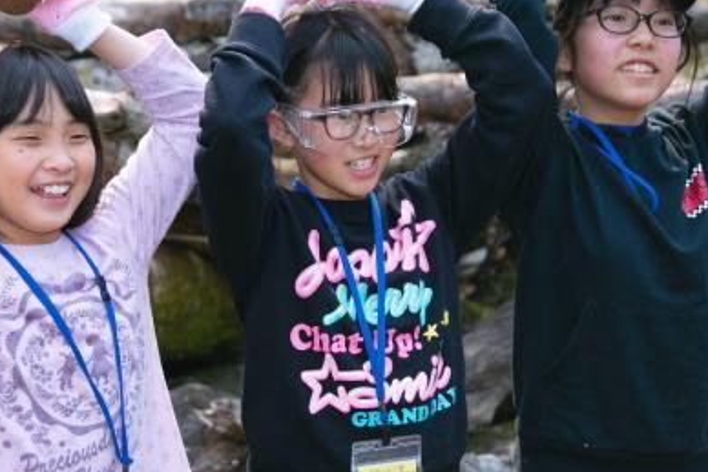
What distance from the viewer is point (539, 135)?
3104mm

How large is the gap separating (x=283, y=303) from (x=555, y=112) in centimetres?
80

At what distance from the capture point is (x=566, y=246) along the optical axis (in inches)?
123

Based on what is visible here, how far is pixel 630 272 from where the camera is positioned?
307 cm

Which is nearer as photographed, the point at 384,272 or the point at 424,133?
the point at 384,272

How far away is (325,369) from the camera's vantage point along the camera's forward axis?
2.83m

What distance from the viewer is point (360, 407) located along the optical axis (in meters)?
2.82

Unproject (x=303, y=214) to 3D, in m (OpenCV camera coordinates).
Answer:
(-0.11, -0.05, 2.91)

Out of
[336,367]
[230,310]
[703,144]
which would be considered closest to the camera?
[336,367]

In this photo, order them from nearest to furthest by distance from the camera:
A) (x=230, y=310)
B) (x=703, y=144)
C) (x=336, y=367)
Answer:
(x=336, y=367)
(x=703, y=144)
(x=230, y=310)

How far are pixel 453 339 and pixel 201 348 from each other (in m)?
2.71

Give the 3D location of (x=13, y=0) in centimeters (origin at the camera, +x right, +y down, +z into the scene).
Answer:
(-73, -50, 287)

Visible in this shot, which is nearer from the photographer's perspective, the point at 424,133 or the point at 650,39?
the point at 650,39

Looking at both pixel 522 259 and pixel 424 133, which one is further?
pixel 424 133

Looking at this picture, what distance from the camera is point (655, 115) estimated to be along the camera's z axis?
136 inches

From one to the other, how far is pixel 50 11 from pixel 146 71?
0.82ft

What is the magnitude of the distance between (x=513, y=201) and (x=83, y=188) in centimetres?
102

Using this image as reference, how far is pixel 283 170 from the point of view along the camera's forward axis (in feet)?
17.0

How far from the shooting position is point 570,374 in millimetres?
3101

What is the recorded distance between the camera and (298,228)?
2.88 metres

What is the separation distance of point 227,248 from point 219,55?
408 mm

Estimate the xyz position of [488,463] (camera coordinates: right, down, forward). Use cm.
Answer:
(49, 83, 490)

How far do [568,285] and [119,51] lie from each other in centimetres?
116
